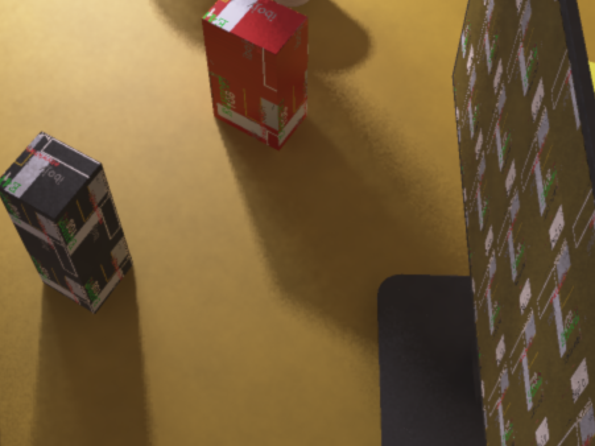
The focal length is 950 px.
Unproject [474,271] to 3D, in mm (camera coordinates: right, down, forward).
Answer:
(162, 44, 898)

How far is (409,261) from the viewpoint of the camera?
3.388 ft

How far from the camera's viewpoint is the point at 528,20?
68.2 cm

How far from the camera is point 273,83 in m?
0.996

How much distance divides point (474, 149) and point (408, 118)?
23.5 cm

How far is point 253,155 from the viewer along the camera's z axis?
110.1cm

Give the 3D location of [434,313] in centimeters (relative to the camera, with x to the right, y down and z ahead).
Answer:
(13.9, 9.1, 99.2)

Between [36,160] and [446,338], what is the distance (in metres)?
0.442

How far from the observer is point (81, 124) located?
3.685 feet

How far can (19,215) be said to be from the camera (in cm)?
87.6

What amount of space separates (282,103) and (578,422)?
1.847ft

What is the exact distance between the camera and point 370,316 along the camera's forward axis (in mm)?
1001

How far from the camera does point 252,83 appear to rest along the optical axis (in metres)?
1.020
